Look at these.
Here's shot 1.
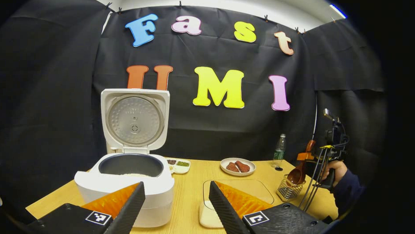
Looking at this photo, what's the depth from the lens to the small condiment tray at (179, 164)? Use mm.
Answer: 680
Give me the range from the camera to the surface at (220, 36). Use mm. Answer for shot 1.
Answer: 870
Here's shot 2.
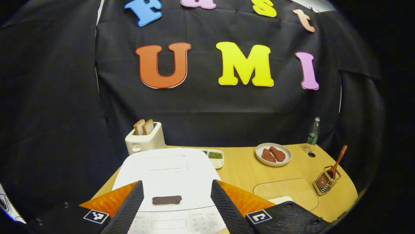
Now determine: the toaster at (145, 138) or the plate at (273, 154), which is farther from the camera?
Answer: plate
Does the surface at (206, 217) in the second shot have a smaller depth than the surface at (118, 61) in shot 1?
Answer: yes
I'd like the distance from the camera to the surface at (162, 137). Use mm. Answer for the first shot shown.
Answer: 468
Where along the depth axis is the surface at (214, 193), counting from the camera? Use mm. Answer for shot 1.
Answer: 124
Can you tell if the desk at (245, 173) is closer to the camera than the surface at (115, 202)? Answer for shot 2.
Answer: no
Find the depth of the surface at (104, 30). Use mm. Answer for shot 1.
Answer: 694
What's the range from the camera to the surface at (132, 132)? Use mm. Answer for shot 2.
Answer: 536
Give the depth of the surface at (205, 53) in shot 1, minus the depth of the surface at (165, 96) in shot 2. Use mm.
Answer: 132
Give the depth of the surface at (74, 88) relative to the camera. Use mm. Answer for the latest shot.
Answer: 475
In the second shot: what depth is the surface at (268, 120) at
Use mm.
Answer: 815
